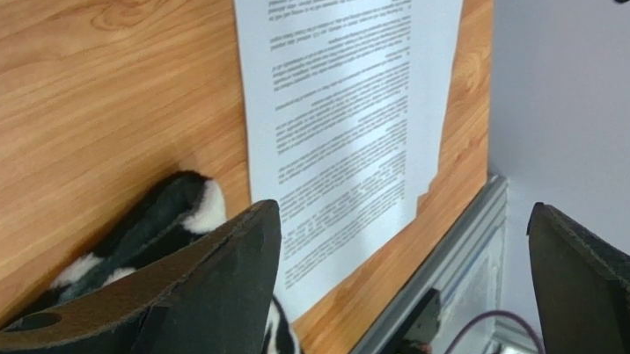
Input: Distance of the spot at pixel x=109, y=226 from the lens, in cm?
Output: 29.3 centimetres
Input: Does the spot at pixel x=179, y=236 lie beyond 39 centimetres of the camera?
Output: No
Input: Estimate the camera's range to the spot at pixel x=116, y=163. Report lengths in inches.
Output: 11.3 inches
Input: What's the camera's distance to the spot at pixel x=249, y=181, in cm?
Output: 36.1 centimetres
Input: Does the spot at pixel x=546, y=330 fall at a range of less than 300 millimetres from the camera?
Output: Yes
